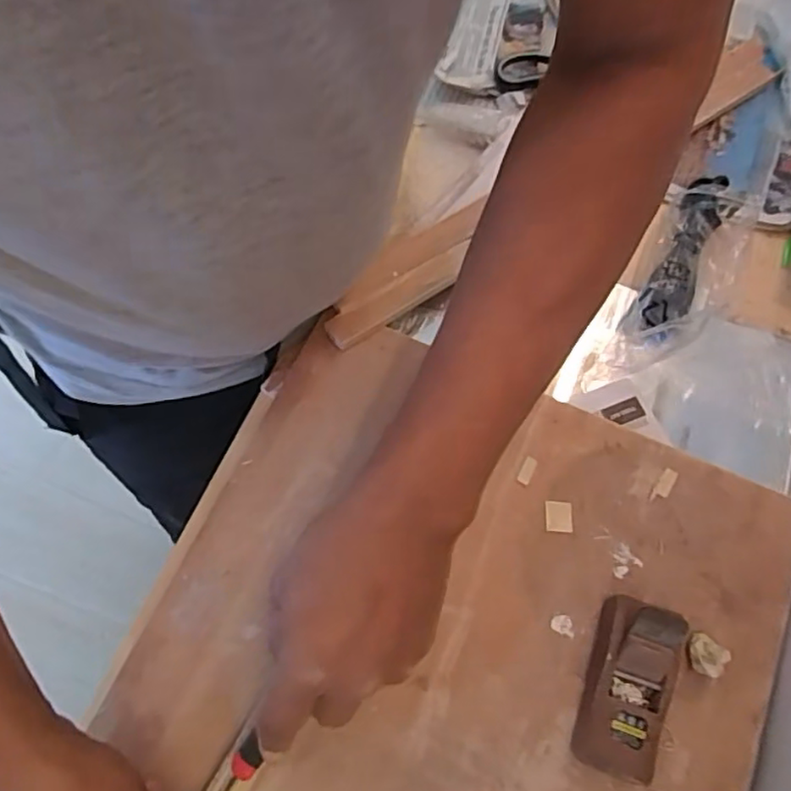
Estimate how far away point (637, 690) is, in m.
0.37
